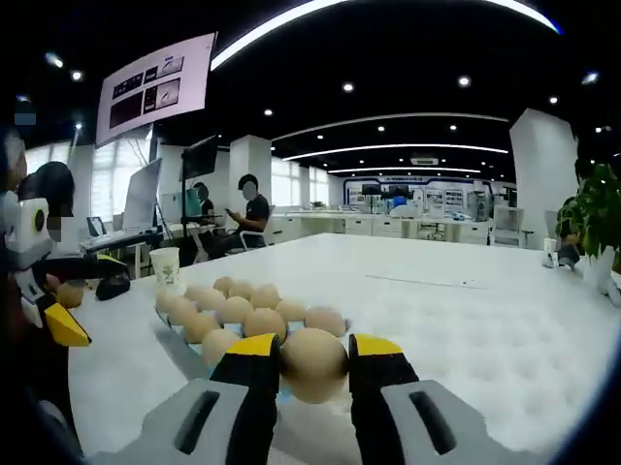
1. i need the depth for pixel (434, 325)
Estimated at 0.19 m.
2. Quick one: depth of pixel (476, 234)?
It's about 1.96 m away.
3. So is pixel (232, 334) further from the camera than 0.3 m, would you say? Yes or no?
no
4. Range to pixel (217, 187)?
It's roughly 4.81 m from the lens.
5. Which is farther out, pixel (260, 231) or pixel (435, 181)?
My answer is pixel (435, 181).
